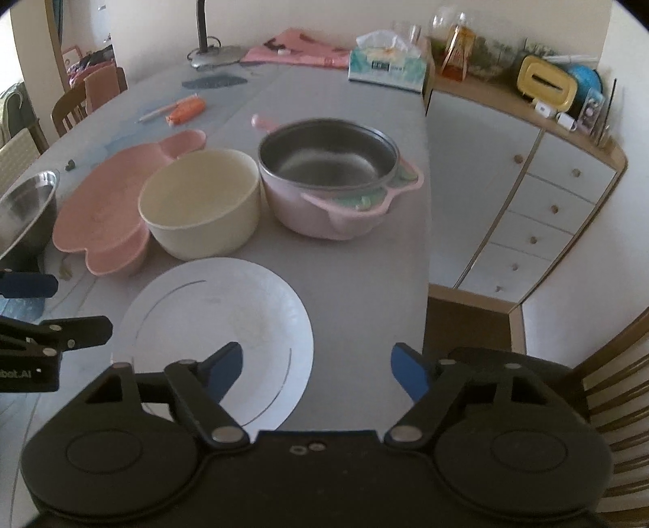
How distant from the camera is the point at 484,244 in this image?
0.83m

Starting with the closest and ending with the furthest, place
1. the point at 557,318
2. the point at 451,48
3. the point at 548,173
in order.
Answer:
1. the point at 451,48
2. the point at 548,173
3. the point at 557,318

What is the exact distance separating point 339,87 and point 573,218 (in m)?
0.74

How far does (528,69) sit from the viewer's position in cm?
50.5

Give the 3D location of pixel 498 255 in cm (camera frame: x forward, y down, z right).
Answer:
(85.3, -6.8, 58.1)

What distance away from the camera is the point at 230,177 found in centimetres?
26.5

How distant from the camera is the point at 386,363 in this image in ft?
0.68

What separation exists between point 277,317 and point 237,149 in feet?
0.86

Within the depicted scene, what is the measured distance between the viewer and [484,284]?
3.201 ft

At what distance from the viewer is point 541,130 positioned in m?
0.50

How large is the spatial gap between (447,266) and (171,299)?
3.030ft

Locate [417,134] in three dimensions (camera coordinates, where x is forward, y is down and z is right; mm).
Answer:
(412, -220, 153)

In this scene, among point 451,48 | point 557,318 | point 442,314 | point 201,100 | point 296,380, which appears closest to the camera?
point 296,380

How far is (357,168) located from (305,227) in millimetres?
86

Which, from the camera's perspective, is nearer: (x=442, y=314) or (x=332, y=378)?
(x=332, y=378)

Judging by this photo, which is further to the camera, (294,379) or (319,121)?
(319,121)

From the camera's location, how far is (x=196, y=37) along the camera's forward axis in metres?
0.77

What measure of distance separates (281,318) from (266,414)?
72mm

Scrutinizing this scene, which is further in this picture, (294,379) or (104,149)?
(104,149)

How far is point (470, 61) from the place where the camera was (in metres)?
0.58

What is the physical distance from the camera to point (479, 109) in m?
0.52

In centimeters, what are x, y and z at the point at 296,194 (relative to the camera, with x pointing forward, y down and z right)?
(21.6, -6.1, -1.7)

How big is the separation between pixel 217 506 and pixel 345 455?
0.03 meters
